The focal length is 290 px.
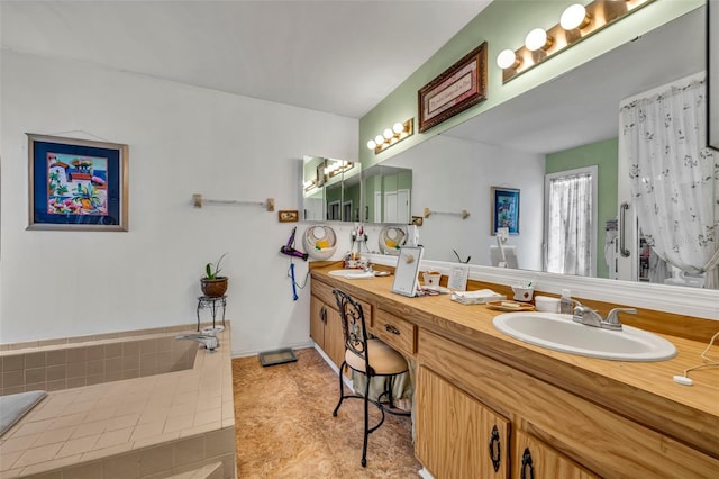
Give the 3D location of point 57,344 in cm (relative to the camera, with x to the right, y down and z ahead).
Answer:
(-233, 81, 222)

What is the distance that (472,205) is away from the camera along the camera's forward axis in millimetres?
1884

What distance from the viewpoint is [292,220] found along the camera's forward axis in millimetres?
3053

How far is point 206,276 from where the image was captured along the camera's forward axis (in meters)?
2.73

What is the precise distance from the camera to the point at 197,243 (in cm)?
271

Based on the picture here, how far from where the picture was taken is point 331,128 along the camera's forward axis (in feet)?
10.8

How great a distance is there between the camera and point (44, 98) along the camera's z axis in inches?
88.0

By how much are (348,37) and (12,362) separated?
10.8 ft

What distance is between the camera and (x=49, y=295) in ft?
7.41

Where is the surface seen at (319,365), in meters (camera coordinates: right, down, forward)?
(-0.38, 1.20, 2.73)

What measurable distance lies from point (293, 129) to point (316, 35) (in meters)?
1.15

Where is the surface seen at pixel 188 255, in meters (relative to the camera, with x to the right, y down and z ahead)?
(-1.60, 0.15, 2.67)

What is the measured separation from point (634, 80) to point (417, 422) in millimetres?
1745

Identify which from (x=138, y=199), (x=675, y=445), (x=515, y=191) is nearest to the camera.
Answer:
(x=675, y=445)

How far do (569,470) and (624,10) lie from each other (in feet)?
5.53

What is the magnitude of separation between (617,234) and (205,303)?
9.86 feet

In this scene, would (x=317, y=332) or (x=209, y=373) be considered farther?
(x=317, y=332)

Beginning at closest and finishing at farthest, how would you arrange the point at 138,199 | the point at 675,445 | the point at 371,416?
the point at 675,445, the point at 371,416, the point at 138,199

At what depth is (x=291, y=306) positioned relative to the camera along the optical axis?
3086 mm

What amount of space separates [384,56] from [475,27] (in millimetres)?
702

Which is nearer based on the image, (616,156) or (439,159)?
(616,156)

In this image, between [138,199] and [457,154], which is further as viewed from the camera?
[138,199]

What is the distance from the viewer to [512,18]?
5.32ft
